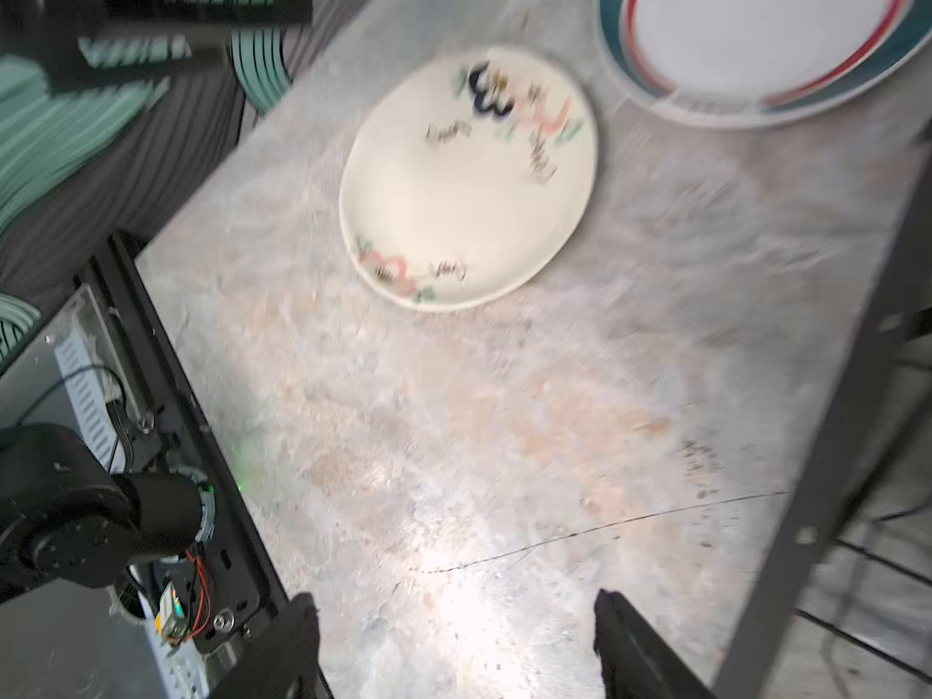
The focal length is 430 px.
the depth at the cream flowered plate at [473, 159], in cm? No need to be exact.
34 cm.
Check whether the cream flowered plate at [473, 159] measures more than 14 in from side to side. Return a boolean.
False
